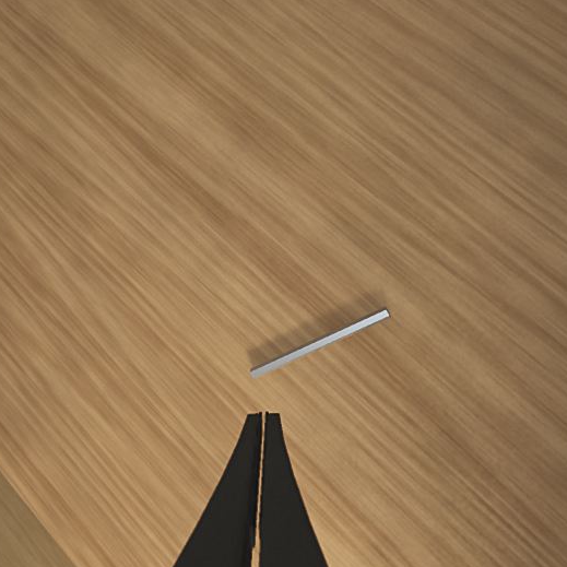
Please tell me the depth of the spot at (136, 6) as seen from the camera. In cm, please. 23.3 cm
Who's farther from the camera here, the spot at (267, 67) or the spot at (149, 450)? the spot at (149, 450)
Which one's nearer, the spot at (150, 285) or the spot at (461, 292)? the spot at (461, 292)
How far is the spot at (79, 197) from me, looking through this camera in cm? 25.2 cm
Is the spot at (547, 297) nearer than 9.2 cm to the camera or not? no
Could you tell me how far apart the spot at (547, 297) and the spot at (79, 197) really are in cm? 27.6 cm
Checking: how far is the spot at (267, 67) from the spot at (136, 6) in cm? 9.7 cm
